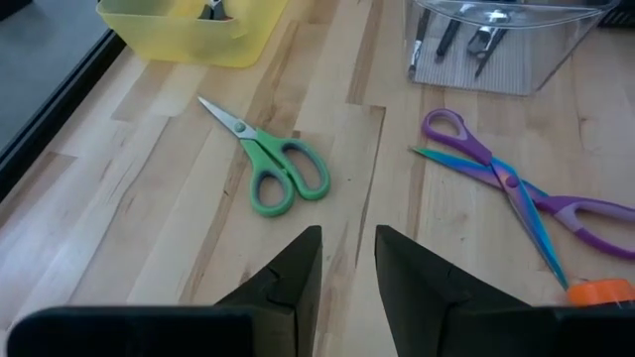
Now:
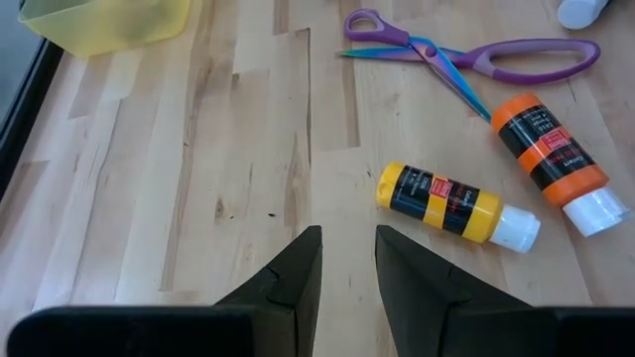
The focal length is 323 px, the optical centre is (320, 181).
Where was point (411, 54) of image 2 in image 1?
[489, 176]
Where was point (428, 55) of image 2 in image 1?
[508, 184]
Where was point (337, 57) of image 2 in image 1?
[410, 150]
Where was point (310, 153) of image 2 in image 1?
[357, 251]
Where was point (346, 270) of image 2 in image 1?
out of view
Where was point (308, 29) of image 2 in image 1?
[383, 108]
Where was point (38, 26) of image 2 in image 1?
[111, 20]
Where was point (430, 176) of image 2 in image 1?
hidden
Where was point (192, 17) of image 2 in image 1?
[266, 53]
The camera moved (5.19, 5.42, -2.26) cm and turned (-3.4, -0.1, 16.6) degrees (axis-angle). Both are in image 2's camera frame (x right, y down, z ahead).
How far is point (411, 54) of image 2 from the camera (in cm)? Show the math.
In image 1: (489, 176)
Lens distortion: small
With the camera's turn undone = (489, 176) rotated by (3.4, 0.1, -16.6) degrees = (480, 108)
Disparity in x = 480 - 411 = 69 px
Pixels from centre = 480 - 320 = 160 px
Depth = (focal length * move right - pixels from centre * move ahead) / disparity = (323 * 5.19 - 160 * (-2.26)) / 69 = (1676.37 - (-361.6)) / 69 = 2037.97 / 69 = 29.5 cm
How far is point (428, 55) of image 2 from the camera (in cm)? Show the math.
In image 1: (508, 184)
Lens distortion: small
With the camera's turn undone = (508, 184) rotated by (3.4, 0.1, -16.6) degrees = (500, 111)
Disparity in x = 500 - 428 = 72 px
Pixels from centre = 500 - 320 = 180 px
Depth = (focal length * move right - pixels from centre * move ahead) / disparity = (323 * 5.19 - 180 * (-2.26)) / 72 = (1676.37 - (-406.8)) / 72 = 2083.17 / 72 = 28.9 cm
